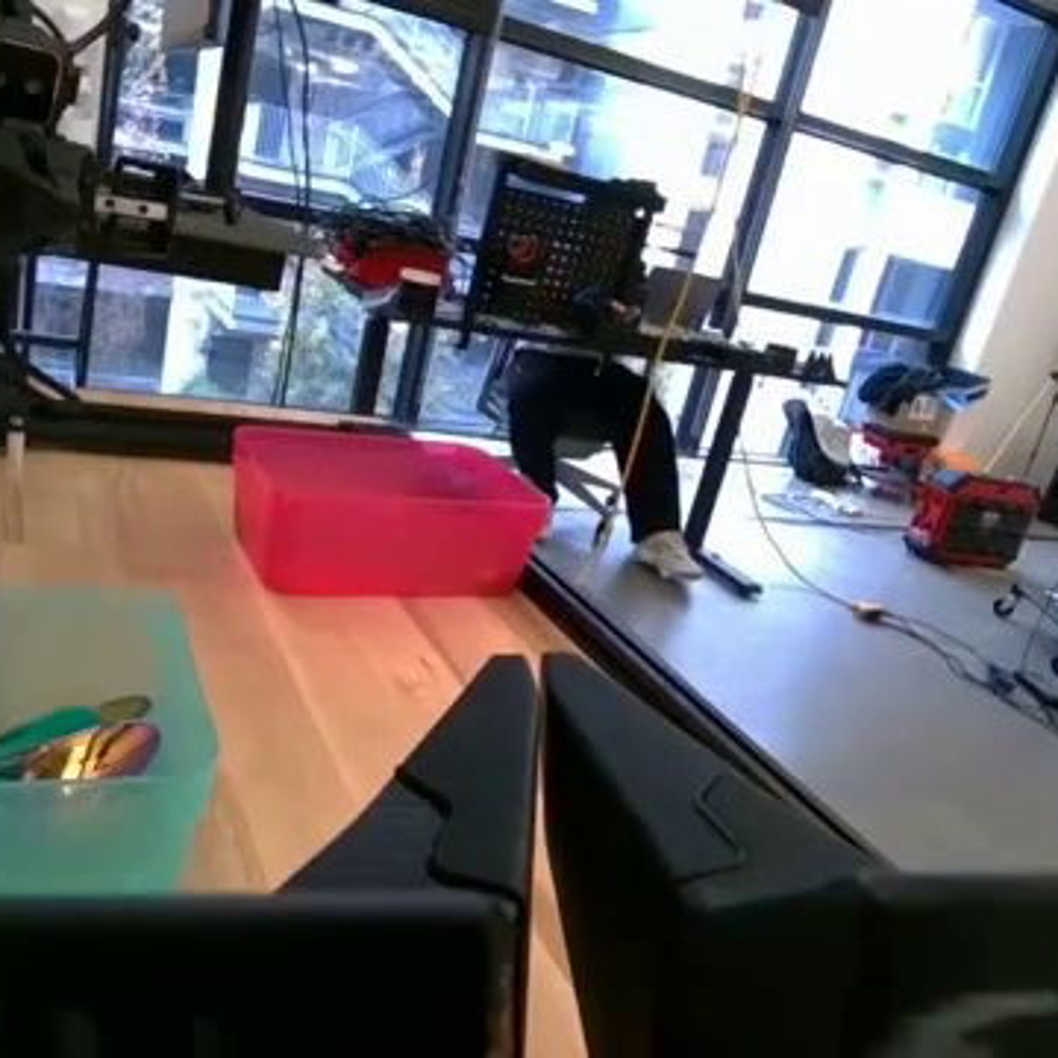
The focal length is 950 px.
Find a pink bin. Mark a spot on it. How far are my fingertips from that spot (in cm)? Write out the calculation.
Where the fingertips would meet: pixel (538, 690), depth ≈ 10.9 cm
Pink bin: pixel (374, 515), depth ≈ 55.9 cm
Forward = object depth − fingertip depth = 55.9 − 10.9 = 45.0 cm
Right of the fingertips ≈ -5.2 cm
Down from the fingertips ≈ -2.6 cm
Total distance = √(forward² + right² + down²) = √(45.0² + (-5.2)² + (-2.6)²) = 45.4 cm
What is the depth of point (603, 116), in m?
3.79
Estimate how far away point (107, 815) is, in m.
0.28
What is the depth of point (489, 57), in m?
3.55
